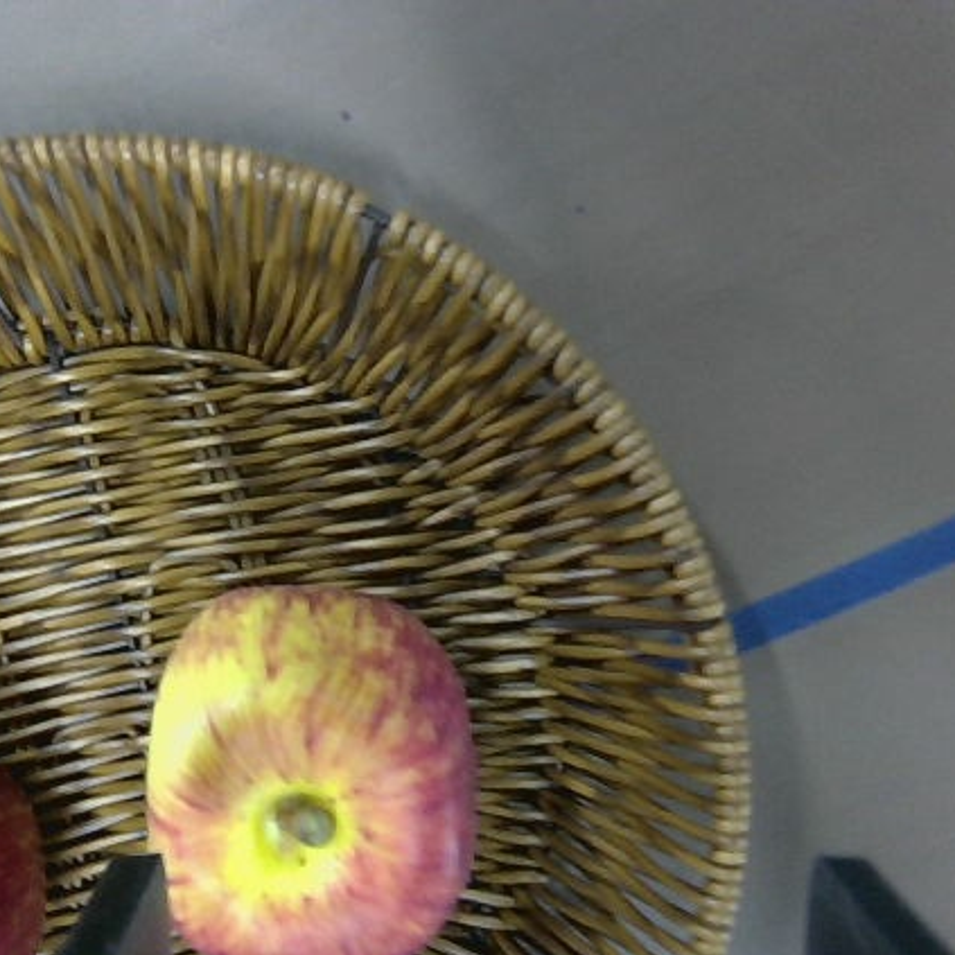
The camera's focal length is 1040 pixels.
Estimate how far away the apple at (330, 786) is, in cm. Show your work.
Real size ≈ 5.7 cm
Opposite edges: (147, 786), (475, 786)
Apparent size = 475 − 147 = 328 px
Depth = focal length × real size ÷ apparent size = 1040 × 5.7 ÷ 328 = 18.1 cm
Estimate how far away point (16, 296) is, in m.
0.218
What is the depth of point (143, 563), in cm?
23.6
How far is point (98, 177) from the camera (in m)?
0.196
